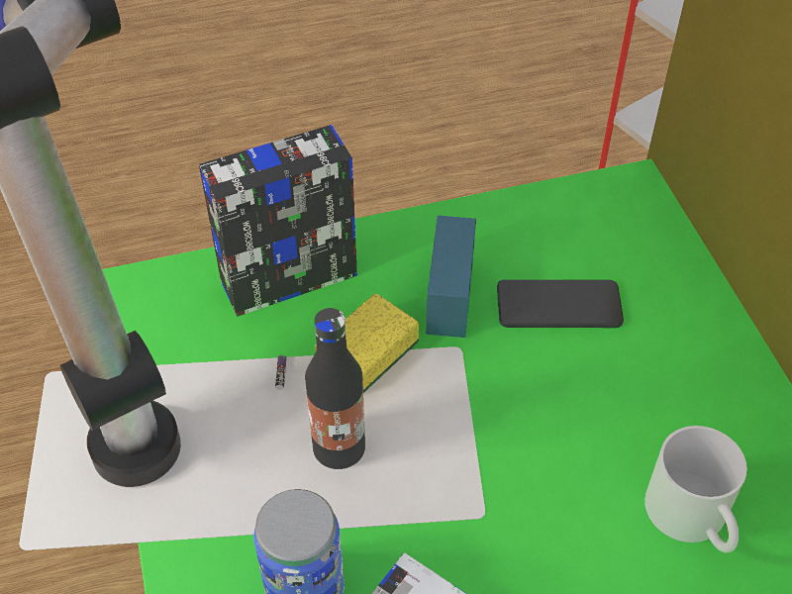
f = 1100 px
more distant: the point at <59, 132> or the battery at <280, 372> ... the point at <59, 132>
the jar at <299, 544> depth estimate ... 102 cm
camera depth of the block at <450, 276> ... 132 cm
d(the mug at <701, 474>, the block at <450, 276>) ... 36 cm
which nearer the point at <519, 282> vs the point at <780, 64> ... the point at <780, 64>
the mug at <701, 474> z distance from camera ... 122 cm
real distance the jar at <299, 544> to the battery at <280, 372> ... 32 cm
